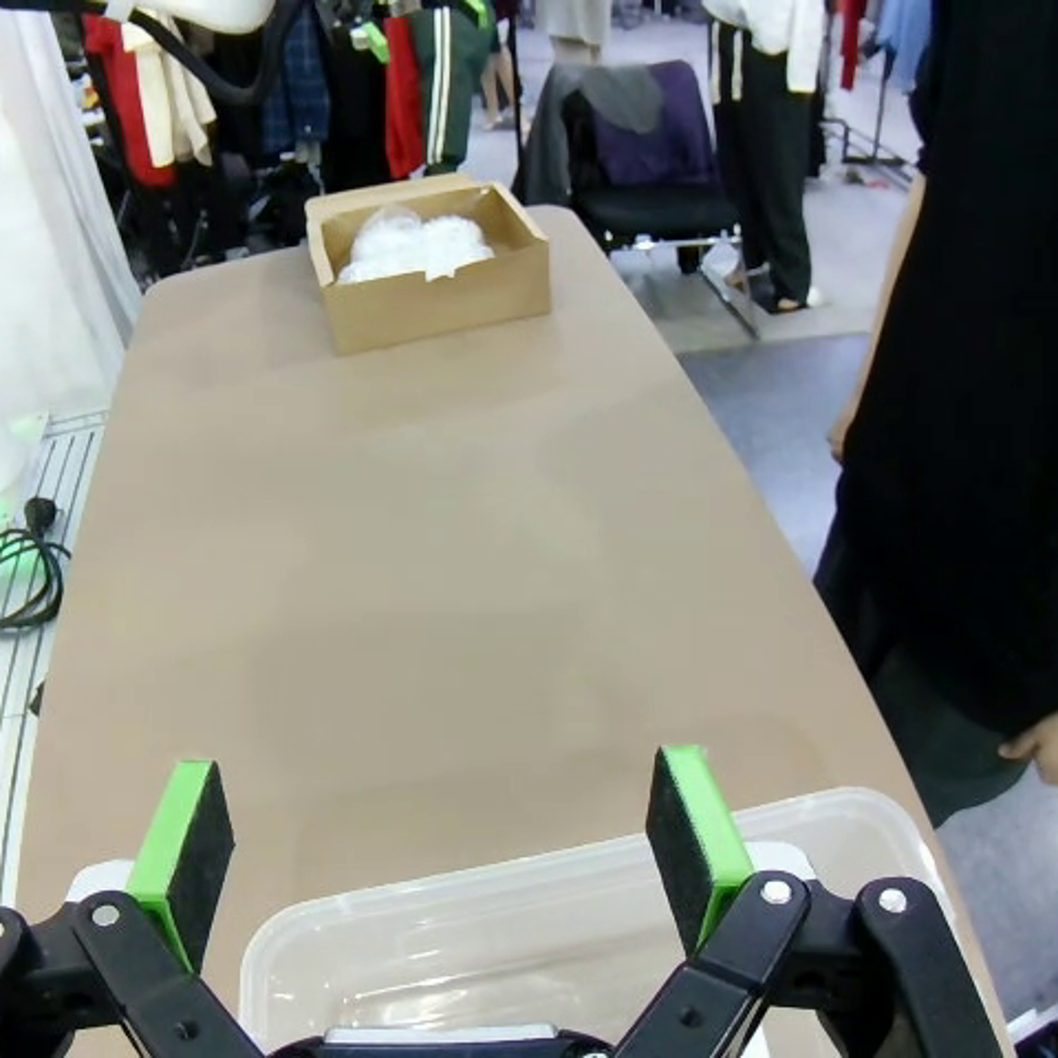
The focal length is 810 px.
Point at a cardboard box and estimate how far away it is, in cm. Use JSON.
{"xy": [373, 314], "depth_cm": 81.4}
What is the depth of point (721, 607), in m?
0.555
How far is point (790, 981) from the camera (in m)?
0.087
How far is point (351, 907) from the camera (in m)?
0.347
